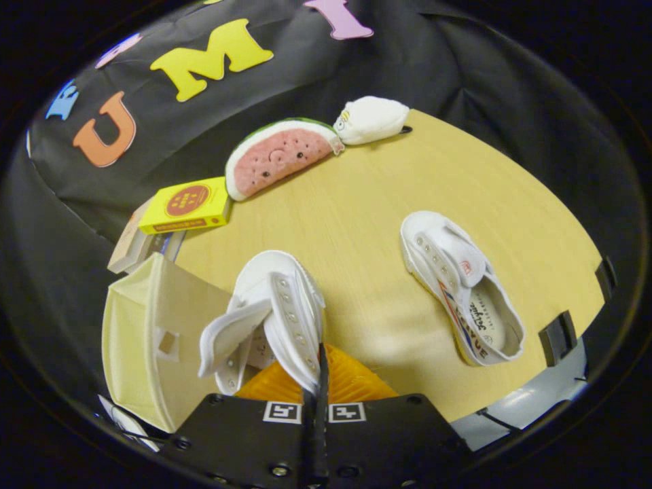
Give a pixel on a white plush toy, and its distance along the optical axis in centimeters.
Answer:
(372,119), 40.6 centimeters

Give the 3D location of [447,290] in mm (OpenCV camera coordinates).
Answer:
(123, 53, 194)

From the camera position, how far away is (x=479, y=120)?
598 millimetres

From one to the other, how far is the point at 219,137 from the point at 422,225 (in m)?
0.71

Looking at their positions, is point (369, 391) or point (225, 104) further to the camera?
point (225, 104)

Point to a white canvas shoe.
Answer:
(279,309)

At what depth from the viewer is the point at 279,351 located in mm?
104

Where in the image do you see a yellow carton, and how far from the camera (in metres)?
(187, 205), 0.466 metres

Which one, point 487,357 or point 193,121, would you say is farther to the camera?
point 193,121

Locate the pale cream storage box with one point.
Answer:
[143, 339]

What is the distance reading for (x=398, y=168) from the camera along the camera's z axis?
0.41 metres

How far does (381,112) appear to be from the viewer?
1.300 feet

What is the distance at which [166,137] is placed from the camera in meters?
0.51

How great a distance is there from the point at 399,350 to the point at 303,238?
0.834ft

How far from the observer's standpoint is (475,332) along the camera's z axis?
150mm

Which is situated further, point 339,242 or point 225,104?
point 225,104

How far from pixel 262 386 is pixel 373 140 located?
55.0 cm

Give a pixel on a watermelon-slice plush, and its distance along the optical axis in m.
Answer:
(279, 156), 0.438 m

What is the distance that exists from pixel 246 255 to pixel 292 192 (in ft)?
0.61

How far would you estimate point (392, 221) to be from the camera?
0.34 metres

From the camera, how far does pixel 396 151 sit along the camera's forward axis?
44.1 cm

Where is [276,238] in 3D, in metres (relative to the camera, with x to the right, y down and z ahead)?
(-0.092, -0.012, 0.398)
